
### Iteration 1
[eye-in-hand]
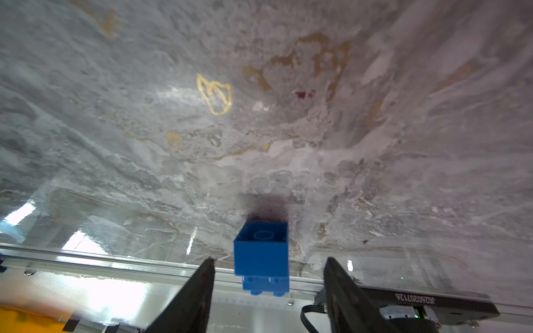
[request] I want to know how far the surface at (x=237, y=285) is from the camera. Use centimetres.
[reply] 24.1
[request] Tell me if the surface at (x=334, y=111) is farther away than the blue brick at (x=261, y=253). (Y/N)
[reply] N.

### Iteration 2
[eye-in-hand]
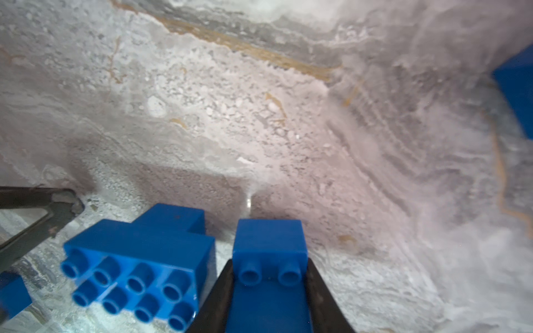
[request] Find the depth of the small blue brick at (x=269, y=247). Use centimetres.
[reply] 7.9
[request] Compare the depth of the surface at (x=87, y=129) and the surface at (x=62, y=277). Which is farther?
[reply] surface at (x=62, y=277)
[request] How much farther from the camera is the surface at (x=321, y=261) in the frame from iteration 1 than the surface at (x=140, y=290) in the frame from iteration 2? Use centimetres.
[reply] 9.9
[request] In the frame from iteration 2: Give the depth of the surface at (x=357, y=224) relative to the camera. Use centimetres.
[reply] 9.8

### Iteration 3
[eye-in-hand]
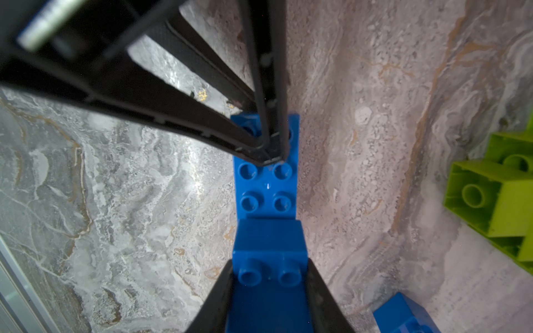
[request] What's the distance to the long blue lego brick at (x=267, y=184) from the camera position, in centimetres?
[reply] 9.2
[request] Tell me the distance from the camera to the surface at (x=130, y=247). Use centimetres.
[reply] 16.2
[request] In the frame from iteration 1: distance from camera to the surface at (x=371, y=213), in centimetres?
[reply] 12.2
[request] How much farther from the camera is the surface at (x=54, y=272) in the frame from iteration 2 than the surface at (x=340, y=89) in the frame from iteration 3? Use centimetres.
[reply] 4.1

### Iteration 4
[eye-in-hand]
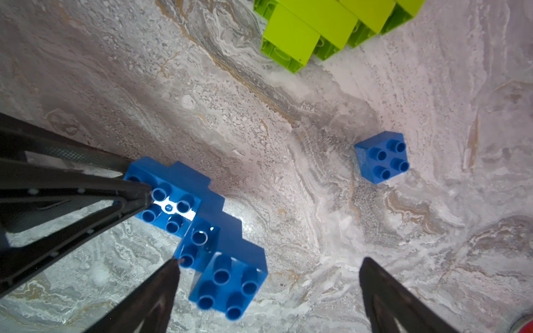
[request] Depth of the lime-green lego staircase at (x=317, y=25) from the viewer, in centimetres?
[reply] 11.4
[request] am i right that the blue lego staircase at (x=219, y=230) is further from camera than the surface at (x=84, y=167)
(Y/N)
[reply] N.
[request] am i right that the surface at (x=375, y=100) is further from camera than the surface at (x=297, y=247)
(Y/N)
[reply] N.
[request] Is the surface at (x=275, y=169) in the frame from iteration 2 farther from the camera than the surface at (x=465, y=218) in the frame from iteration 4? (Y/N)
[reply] N.
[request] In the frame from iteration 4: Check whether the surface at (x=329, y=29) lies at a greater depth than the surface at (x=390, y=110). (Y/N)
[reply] N.
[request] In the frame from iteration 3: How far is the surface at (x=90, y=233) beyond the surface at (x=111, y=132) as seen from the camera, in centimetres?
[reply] 2.9
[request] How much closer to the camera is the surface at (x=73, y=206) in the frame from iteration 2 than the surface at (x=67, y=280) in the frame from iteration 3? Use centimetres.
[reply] 6.9
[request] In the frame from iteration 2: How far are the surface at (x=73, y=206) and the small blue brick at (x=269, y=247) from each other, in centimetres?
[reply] 12.1
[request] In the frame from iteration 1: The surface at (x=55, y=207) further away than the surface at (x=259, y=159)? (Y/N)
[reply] Y.
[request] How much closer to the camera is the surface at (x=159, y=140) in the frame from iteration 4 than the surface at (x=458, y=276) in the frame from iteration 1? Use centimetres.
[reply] 2.6
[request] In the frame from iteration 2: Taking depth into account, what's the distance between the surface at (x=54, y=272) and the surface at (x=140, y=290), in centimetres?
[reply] 15.4
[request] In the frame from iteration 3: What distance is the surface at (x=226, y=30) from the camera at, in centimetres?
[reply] 10.8
